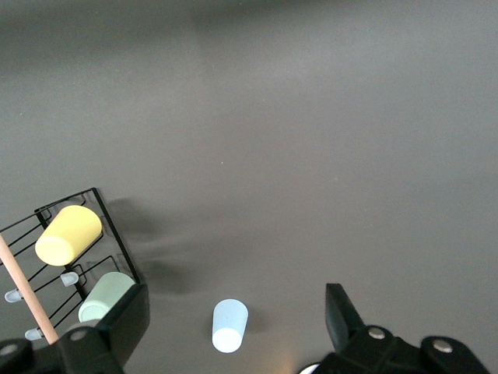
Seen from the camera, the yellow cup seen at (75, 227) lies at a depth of 49 centimeters.
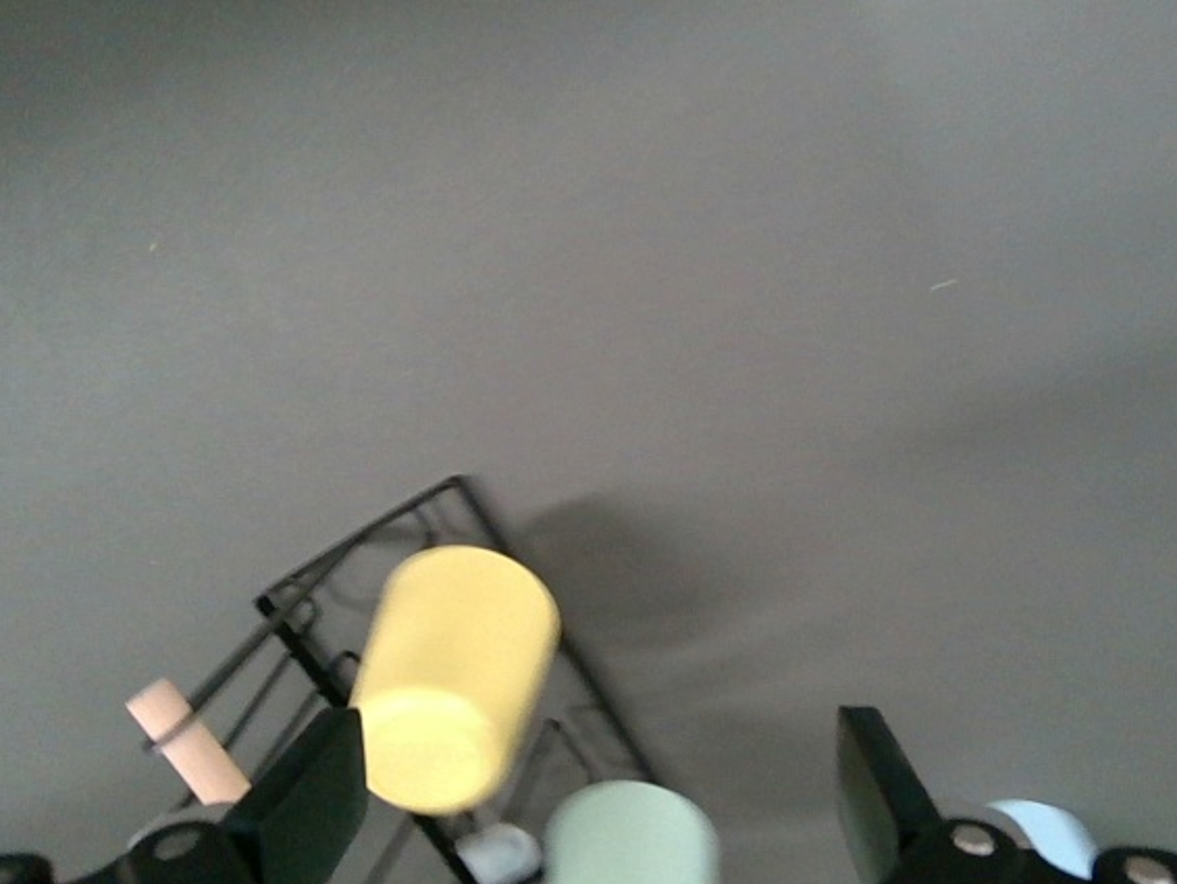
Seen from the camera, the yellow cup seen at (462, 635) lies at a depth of 31 centimeters.
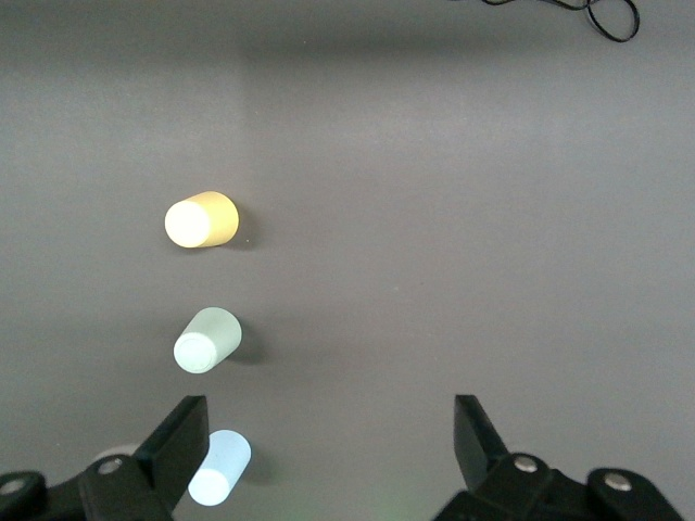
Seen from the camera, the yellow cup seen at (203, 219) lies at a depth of 51 centimeters.
